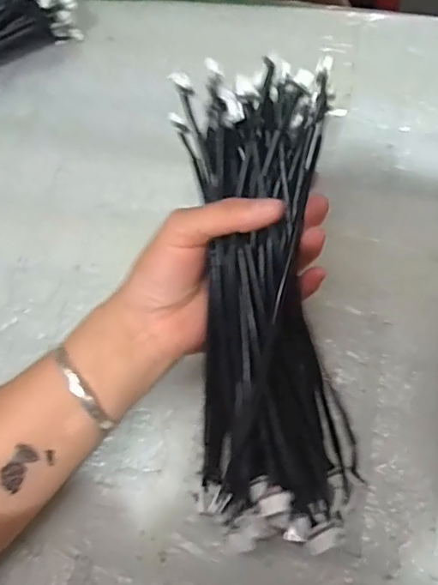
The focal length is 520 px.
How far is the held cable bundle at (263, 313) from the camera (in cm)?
29.5
